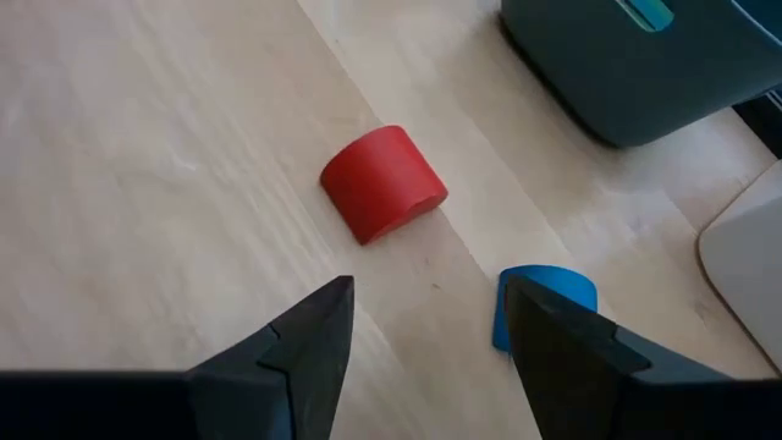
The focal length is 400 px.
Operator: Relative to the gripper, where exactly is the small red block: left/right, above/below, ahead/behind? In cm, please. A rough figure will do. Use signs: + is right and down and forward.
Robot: -1, -2, 3
